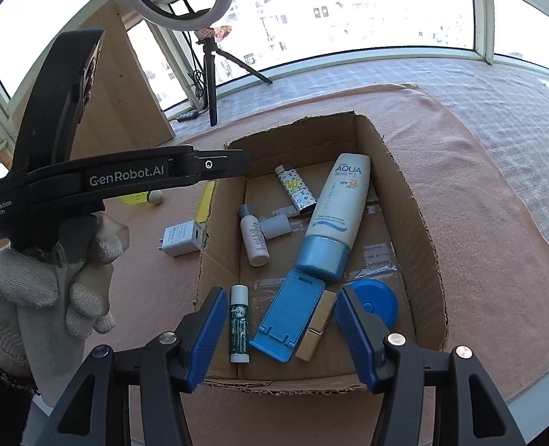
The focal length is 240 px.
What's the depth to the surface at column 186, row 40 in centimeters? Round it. Approximately 44 centimetres
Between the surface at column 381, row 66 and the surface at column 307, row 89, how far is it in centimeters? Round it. Approximately 21 centimetres
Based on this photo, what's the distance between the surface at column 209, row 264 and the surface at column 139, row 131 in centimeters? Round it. Approximately 48 centimetres
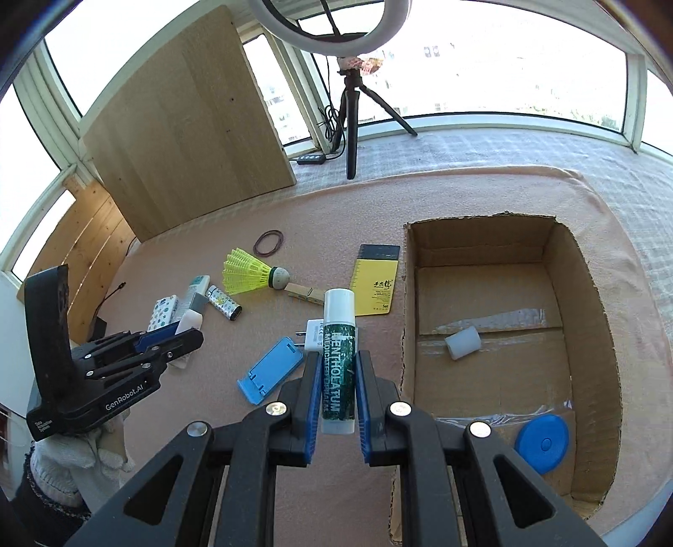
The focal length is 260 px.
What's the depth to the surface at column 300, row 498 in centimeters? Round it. Approximately 18 centimetres
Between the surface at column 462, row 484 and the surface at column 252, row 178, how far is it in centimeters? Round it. Approximately 54 centimetres
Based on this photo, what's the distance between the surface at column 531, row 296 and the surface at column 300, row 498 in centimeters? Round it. Approximately 29 centimetres
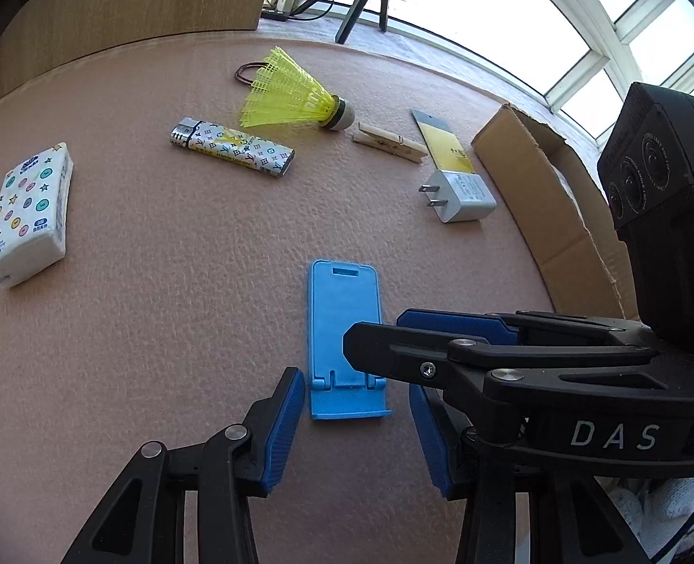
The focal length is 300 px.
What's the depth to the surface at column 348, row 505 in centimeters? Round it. Approximately 11 centimetres
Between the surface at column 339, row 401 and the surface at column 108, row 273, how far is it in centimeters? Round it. Approximately 13 centimetres
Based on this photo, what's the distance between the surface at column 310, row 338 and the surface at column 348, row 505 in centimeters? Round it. Approximately 8 centimetres
